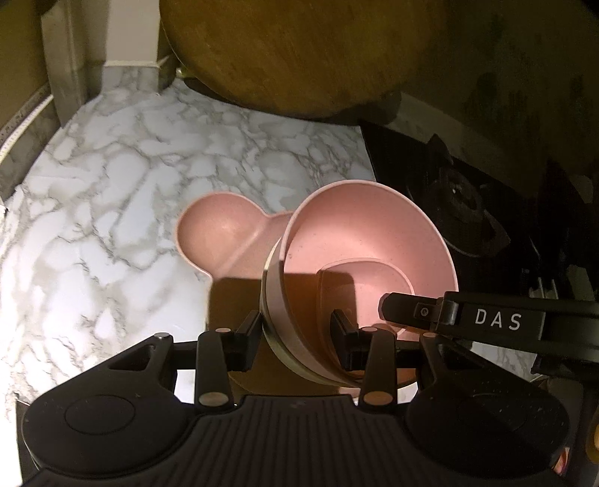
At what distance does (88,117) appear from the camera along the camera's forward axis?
0.300m

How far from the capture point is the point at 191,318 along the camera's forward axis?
0.751ft

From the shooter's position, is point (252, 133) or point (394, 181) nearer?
point (252, 133)

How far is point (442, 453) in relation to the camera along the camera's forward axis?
39 millimetres

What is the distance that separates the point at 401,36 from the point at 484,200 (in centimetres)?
31.4

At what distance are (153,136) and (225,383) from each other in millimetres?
354

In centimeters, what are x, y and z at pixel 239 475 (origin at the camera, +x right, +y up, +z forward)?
(-1.0, -4.0, 3.7)

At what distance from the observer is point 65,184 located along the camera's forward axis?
9.50 inches

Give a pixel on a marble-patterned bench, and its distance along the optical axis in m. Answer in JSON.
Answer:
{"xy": [157, 180], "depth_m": 0.286}

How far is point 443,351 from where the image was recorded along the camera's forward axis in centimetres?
8.3

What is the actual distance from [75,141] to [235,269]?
12.04 inches

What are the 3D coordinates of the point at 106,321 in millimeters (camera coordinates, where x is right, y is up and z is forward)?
(-166, -63, 200)

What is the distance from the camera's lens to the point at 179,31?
26.8cm

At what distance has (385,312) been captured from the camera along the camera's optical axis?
0.156 m

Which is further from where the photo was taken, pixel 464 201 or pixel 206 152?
pixel 464 201

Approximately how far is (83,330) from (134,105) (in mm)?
333

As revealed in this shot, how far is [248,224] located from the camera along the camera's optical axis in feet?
0.755

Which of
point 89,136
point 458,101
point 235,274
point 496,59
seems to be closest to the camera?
point 235,274
